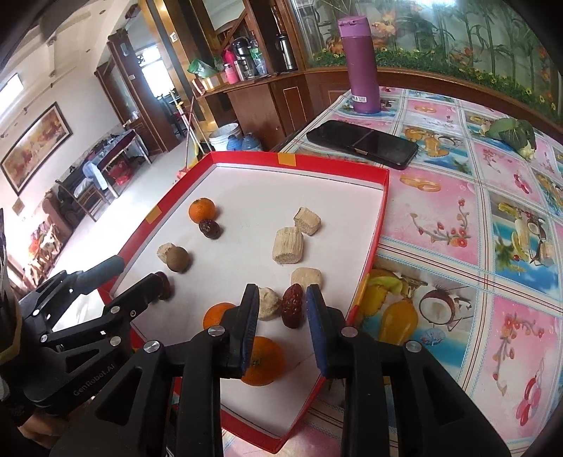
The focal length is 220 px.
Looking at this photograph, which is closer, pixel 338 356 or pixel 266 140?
pixel 338 356

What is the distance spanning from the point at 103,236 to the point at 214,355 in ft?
9.378

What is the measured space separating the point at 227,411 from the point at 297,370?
0.205 ft

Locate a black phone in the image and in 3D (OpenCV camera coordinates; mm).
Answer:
(362, 142), at (119, -131, 273)

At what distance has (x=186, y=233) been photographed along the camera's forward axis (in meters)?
0.239

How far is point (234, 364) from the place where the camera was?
0.216ft

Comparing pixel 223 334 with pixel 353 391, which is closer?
pixel 353 391

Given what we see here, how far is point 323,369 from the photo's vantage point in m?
0.067

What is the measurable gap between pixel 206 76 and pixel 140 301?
189.3 centimetres

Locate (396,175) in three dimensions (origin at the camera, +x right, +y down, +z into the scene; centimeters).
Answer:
(14.3, -7.3, 23.1)

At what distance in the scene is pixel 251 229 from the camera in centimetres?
21.9

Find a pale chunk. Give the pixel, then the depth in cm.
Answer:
(269, 303), 14.9 cm

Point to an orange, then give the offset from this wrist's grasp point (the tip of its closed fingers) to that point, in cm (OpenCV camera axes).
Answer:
(262, 362), offset (-1.1, 3.9, -1.7)

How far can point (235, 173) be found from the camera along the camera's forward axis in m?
0.293

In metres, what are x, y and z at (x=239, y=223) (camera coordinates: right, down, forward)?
(-0.043, -0.013, 0.228)

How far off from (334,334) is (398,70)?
128.6 centimetres

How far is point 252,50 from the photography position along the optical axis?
1.159 m

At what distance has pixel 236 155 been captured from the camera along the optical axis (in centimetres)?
28.9

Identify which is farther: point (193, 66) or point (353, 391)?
point (193, 66)

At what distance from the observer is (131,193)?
2493mm
